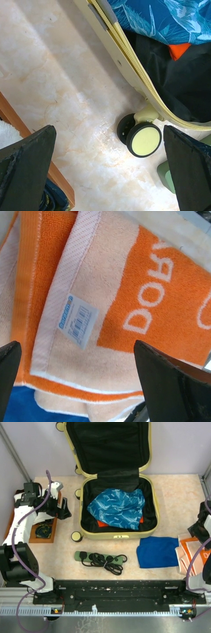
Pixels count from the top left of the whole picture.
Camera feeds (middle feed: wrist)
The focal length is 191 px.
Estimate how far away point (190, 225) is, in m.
0.190
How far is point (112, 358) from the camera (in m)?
0.182
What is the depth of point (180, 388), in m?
0.081
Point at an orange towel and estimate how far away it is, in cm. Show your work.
Location: (141, 299)
Edge pixels: (106, 393), (161, 241)
Apparent size = √((161 − 106)² + (393 − 241)²) = 162 px
Physical size ≈ 15.3 cm
Distance from the camera = focal length × physical size ÷ apparent size = 191 × 15.3 ÷ 162 = 18.0 cm
